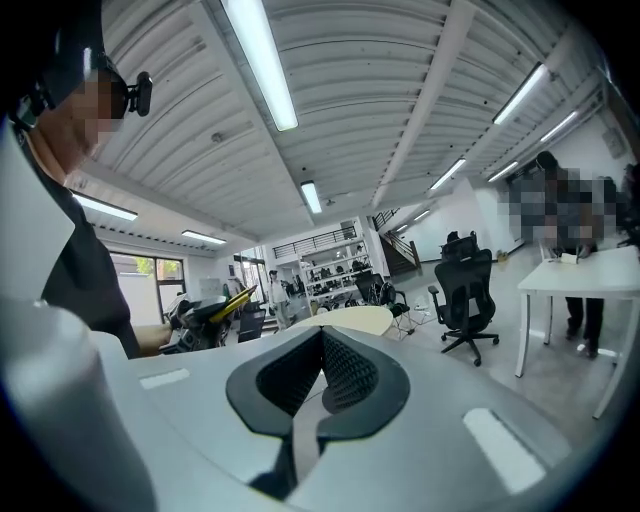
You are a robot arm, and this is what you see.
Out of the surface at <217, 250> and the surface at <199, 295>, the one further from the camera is the surface at <217, 250>.
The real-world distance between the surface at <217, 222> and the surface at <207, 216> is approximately 0.33 metres.
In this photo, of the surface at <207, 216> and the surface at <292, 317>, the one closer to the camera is the surface at <207, 216>.
